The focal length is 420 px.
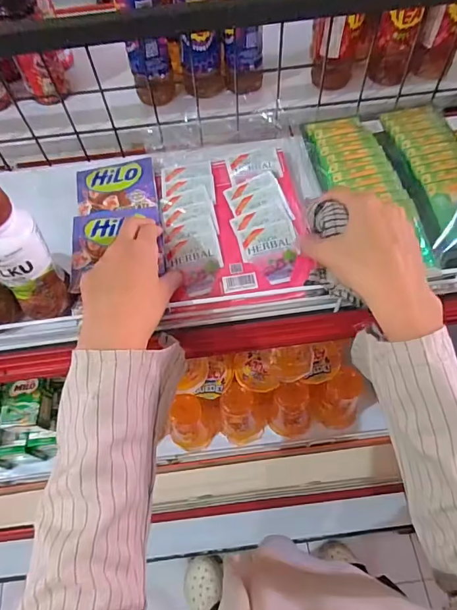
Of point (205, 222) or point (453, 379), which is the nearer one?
point (453, 379)

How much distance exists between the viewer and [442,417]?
0.981 feet

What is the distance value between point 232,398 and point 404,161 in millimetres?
355

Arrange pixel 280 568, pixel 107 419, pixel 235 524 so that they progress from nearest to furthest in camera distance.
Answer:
1. pixel 107 419
2. pixel 280 568
3. pixel 235 524

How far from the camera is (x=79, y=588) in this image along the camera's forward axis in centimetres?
27.7

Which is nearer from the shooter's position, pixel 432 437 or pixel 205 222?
pixel 432 437

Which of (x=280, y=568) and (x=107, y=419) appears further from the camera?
(x=280, y=568)

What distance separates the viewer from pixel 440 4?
480 mm

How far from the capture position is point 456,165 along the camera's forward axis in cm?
45.2

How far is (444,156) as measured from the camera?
0.46 metres

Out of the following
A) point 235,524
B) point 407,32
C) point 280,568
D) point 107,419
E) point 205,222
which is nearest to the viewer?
point 107,419

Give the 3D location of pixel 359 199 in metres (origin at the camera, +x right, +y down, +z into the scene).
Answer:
(0.111, -0.089, 0.355)

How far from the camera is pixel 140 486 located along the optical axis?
318 mm

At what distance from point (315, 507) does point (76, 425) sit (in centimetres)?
93.1

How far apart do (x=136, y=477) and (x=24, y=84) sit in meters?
0.52

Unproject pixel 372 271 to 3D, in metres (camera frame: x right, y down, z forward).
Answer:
(0.109, -0.025, 0.317)

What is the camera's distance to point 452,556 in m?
0.31

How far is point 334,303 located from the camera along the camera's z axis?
389 millimetres

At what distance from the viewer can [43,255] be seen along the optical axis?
347 millimetres

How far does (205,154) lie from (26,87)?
0.27 m

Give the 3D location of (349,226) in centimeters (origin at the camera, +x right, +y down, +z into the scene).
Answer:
(10.0, -6.4, 34.3)

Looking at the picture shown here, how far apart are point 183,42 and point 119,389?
41.9 cm

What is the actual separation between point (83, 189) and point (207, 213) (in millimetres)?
145
